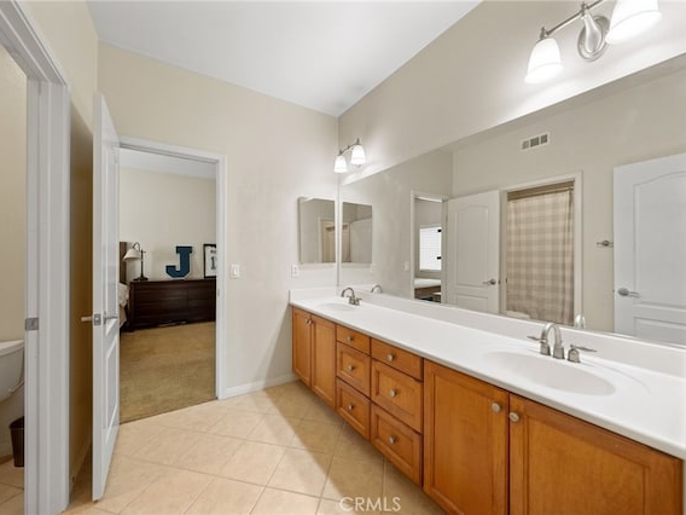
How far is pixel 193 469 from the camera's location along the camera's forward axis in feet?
5.44

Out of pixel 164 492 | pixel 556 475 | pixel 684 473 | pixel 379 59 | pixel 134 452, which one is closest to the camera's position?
pixel 684 473

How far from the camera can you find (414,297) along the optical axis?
229cm

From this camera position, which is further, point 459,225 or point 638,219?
point 459,225

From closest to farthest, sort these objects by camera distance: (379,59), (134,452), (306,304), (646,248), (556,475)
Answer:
(556,475), (646,248), (134,452), (379,59), (306,304)

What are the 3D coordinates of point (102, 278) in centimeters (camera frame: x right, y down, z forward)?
(-120, 10, 142)

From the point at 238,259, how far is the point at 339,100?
5.79 ft

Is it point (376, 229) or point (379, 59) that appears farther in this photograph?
point (376, 229)

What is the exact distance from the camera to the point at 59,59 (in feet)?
4.29

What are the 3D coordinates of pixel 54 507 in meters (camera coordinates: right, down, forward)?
(-1.36, 1.17, 1.33)

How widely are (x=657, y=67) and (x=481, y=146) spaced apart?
0.72 meters

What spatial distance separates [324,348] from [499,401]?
4.45 ft

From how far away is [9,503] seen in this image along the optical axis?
1385mm

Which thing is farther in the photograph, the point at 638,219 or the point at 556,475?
the point at 638,219

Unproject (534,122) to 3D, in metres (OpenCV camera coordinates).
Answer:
(0.97, -0.68, 1.52)

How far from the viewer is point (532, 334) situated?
1.51 metres

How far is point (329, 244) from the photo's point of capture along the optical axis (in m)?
2.99

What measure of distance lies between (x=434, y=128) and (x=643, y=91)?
1.05 meters

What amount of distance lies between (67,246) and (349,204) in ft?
7.20

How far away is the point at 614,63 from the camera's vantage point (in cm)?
124

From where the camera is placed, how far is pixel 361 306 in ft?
8.67

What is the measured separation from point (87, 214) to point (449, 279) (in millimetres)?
2359

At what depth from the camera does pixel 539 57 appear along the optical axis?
4.47ft
